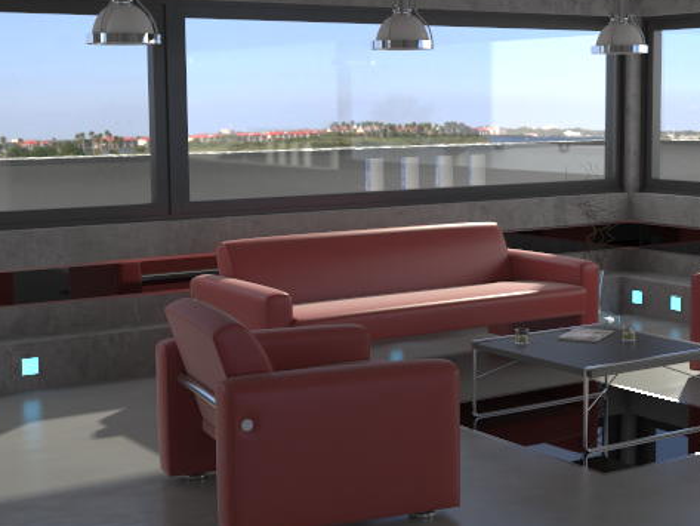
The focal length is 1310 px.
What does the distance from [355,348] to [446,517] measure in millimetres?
1127

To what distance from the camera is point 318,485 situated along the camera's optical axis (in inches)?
210

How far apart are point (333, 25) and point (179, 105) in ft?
4.59

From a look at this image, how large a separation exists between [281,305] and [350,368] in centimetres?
225

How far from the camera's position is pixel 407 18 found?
786 cm

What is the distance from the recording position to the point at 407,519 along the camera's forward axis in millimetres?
5593

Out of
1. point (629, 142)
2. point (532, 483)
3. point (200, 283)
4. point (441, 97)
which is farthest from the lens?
point (629, 142)

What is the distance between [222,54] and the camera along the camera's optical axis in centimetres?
923

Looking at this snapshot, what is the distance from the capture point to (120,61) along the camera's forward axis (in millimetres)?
8838

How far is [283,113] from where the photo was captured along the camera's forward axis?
31.3 feet

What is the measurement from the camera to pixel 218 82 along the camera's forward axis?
923 centimetres

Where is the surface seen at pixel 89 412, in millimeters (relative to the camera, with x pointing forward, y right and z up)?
(7623, -1495, -859)

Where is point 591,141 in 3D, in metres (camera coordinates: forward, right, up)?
(11.13, 2.06, 1.04)

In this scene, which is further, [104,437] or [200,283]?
[200,283]

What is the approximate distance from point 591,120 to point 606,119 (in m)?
0.17

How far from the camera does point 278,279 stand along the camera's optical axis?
8.47 metres

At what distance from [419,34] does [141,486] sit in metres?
3.25

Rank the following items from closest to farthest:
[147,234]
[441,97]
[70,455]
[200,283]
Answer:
[70,455] → [200,283] → [147,234] → [441,97]

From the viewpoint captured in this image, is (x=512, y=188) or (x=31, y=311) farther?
(x=512, y=188)

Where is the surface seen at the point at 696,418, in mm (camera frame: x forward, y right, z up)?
(7253, 1931, -866)

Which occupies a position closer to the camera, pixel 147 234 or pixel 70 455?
pixel 70 455

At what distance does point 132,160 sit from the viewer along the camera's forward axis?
8.95m

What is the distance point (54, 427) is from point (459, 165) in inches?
171
